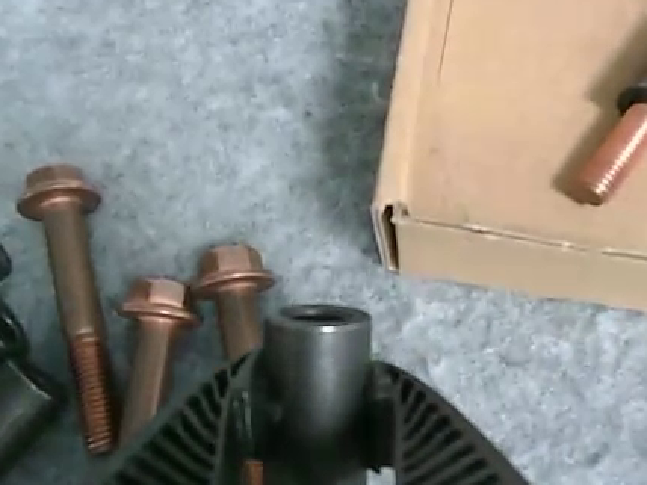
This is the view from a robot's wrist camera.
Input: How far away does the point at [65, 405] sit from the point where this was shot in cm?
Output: 16.9 cm
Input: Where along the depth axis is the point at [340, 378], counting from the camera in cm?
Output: 11.5 cm
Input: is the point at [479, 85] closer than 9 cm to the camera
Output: nope
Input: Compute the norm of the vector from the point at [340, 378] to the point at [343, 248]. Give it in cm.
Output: 6.5 cm
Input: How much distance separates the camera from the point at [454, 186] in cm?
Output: 17.8 cm
